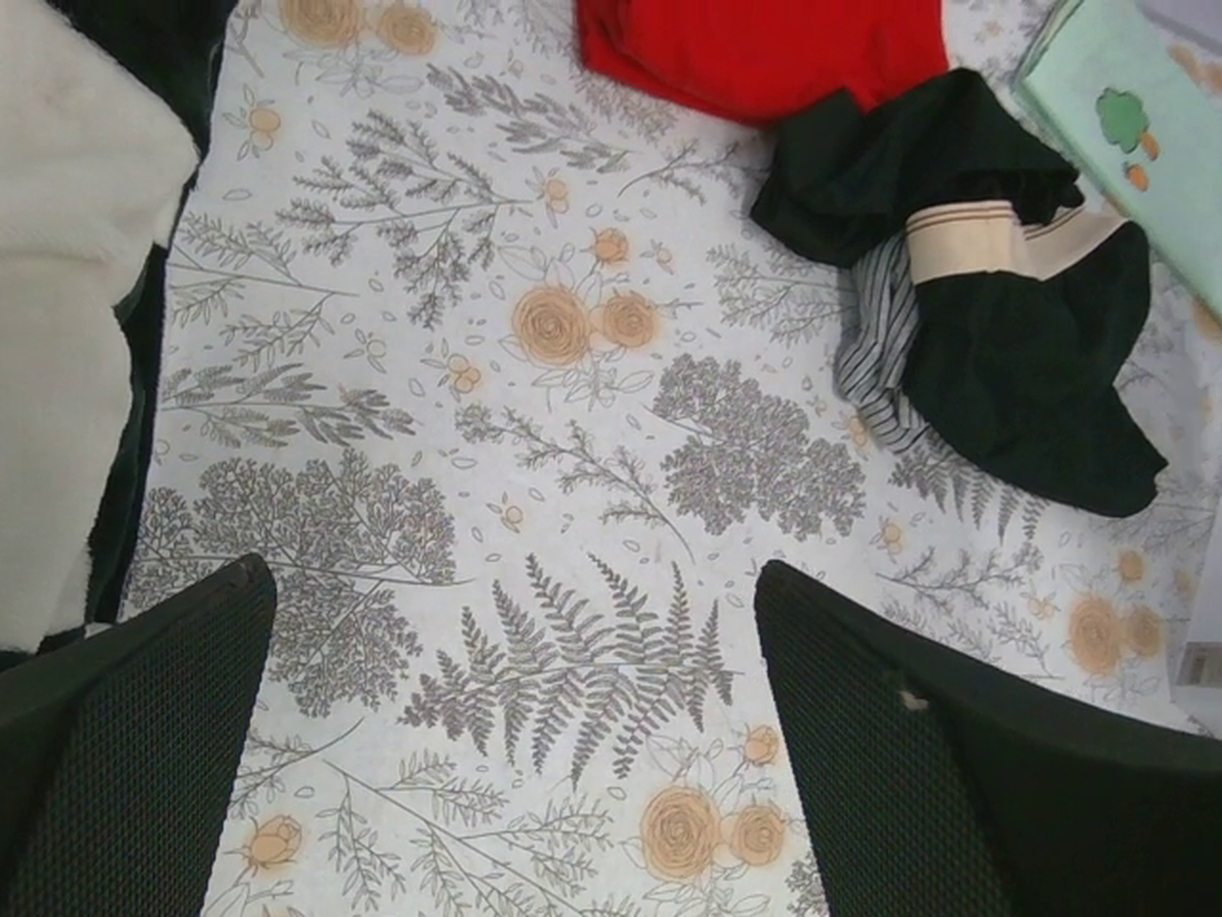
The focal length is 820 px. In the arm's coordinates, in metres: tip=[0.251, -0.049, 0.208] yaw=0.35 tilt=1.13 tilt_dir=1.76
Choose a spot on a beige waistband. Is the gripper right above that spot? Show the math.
Beige waistband: at (967, 237)
Where the gripper would land: (360, 619)
Gap right in the picture ≈ 0.272 m
Gap up in the picture ≈ 0.184 m
Picture right, in the arm's axes = (cos(yaw), sin(yaw)) = (cos(0.35), sin(0.35)) = (0.939, 0.343)
Picture up, in the arm's axes = (-sin(yaw), cos(yaw)) = (-0.343, 0.939)
Move = gap right × picture right + gap up × picture up = 0.272 × (0.939, 0.343) + 0.184 × (-0.343, 0.939) = (0.192, 0.266) m
Goal = tip + move = (0.251, -0.049) + (0.192, 0.266) = (0.443, 0.217) m
Distance to move = √(0.192² + 0.266²) = 0.328 m
Lined up (within 0.02 m)? 0.328 ≥ 0.02, so no
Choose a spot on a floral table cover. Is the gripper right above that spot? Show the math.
Floral table cover: at (510, 425)
Where the gripper would land: (360, 619)
Gap right in the picture ≈ 0.063 m
Gap up in the picture ≈ 0.088 m
Picture right, in the arm's axes = (cos(yaw), sin(yaw)) = (cos(0.35), sin(0.35)) = (0.939, 0.343)
Picture up, in the arm's axes = (-sin(yaw), cos(yaw)) = (-0.343, 0.939)
Move = gap right × picture right + gap up × picture up = 0.063 × (0.939, 0.343) + 0.088 × (-0.343, 0.939) = (0.029, 0.104) m
Goal = tip + move = (0.251, -0.049) + (0.029, 0.104) = (0.280, 0.055) m
Distance to move = √(0.029² + 0.104²) = 0.108 m
Lined up (within 0.02 m)? 0.108 ≥ 0.02, so no
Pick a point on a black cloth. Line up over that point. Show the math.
Black cloth: at (921, 153)
Where the gripper would land: (360, 619)
Gap right in the picture ≈ 0.260 m
Gap up in the picture ≈ 0.235 m
Picture right, in the arm's axes = (cos(yaw), sin(yaw)) = (cos(0.35), sin(0.35)) = (0.939, 0.343)
Picture up, in the arm's axes = (-sin(yaw), cos(yaw)) = (-0.343, 0.939)
Move = gap right × picture right + gap up × picture up = 0.260 × (0.939, 0.343) + 0.235 × (-0.343, 0.939) = (0.164, 0.310) m
Goal = tip + move = (0.251, -0.049) + (0.164, 0.310) = (0.415, 0.261) m
Distance to move = √(0.164² + 0.310²) = 0.351 m
Lined up before moving (within 0.02 m)? 0.351 ≥ 0.02, so no
